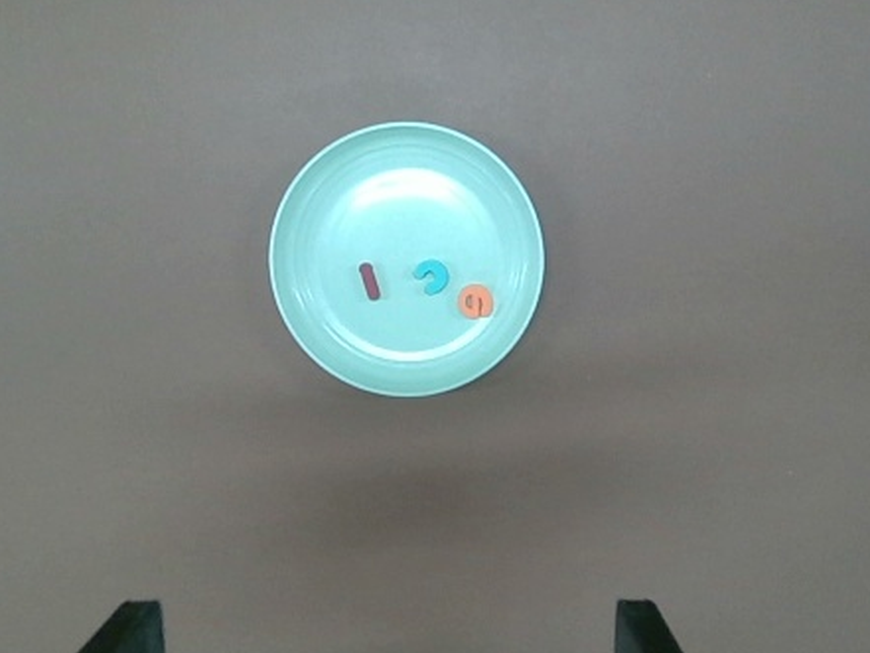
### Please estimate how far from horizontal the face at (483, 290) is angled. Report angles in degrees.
4°

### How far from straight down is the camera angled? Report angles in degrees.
8°

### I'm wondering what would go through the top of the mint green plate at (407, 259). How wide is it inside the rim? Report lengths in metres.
0.19 m

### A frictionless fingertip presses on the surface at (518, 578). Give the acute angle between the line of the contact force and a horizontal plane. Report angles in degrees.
90°

